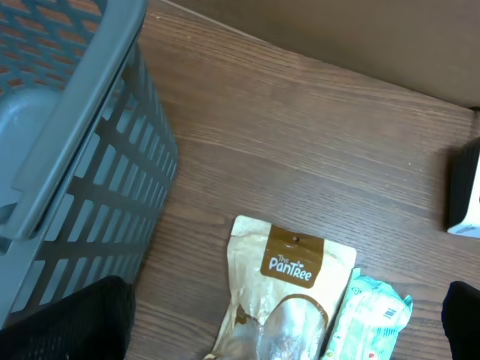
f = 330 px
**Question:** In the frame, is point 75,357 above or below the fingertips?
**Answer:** below

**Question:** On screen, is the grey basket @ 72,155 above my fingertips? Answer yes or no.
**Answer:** yes

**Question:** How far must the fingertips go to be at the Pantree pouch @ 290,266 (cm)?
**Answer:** approximately 28.0 cm

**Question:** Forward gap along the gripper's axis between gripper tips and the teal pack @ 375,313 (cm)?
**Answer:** approximately 19.7 cm

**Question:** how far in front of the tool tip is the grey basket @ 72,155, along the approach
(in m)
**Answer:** approximately 0.069 m

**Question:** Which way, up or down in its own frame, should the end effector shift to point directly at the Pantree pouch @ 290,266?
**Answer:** down

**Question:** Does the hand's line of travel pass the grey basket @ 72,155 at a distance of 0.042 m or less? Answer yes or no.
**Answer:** no

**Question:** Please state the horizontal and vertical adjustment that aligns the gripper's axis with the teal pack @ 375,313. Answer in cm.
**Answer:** right by 10.3 cm, then down by 22.9 cm

